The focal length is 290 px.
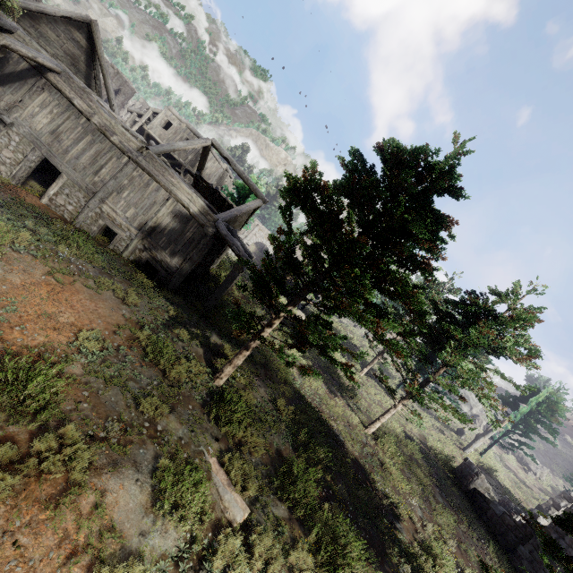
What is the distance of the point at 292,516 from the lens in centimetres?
743

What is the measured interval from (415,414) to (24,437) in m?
15.2

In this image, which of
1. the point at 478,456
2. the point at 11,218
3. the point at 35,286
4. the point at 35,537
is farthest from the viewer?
the point at 478,456

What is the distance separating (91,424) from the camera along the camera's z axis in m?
5.61

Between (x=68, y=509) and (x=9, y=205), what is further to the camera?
(x=9, y=205)

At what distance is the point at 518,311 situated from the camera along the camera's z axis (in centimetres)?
1398

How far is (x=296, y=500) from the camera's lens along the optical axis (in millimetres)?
7676

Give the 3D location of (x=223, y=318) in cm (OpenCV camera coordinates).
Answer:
(-297, 150, 1348)

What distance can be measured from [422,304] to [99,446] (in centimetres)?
754

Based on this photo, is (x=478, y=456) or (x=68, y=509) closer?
(x=68, y=509)

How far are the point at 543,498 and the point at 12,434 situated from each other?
4781cm

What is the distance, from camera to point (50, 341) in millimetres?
6770

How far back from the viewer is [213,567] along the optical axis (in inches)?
203

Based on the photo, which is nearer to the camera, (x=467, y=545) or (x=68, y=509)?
(x=68, y=509)

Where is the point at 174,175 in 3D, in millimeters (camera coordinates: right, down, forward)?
(-5200, -5117, 13258)

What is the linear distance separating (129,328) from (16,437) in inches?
177

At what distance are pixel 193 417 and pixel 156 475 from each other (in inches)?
78.2

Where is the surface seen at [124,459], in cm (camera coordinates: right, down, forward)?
(-313, 334, 552)

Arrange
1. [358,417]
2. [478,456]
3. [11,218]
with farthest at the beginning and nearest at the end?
[478,456], [358,417], [11,218]

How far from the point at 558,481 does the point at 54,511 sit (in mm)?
69099

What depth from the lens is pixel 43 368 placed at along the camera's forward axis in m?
5.50

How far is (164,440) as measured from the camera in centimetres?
655

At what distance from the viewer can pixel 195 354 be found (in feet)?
34.7
